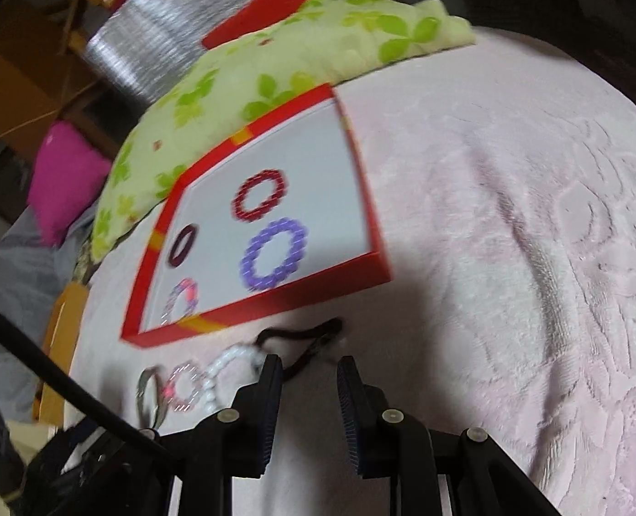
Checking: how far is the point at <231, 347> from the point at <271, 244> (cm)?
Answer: ~8.4 cm
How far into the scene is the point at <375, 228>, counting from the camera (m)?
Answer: ~0.147 m
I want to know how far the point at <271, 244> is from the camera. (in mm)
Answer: ~217 mm
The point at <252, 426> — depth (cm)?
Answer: ~7.4 cm
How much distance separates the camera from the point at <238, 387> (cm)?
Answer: ~16.7 cm
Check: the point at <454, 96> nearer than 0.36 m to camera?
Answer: yep
